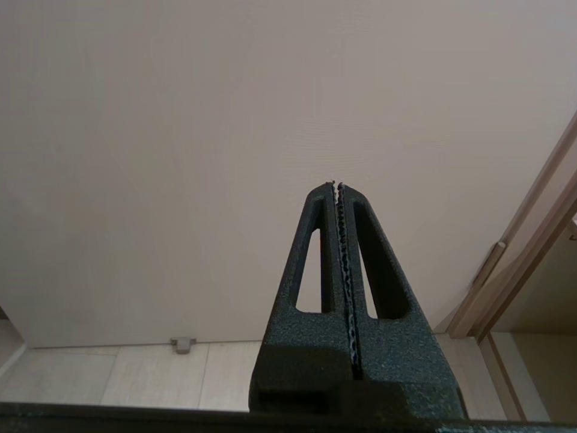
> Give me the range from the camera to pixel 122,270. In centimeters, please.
Roughly 68.4 centimeters.
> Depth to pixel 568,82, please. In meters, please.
Close to 0.476 meters.
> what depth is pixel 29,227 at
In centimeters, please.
Depth: 60.4 centimeters.
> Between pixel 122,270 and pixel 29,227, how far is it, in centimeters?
Around 15.8 centimeters, point to point.
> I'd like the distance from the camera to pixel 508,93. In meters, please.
It's about 0.485 meters away.
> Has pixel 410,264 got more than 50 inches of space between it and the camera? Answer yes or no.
No.
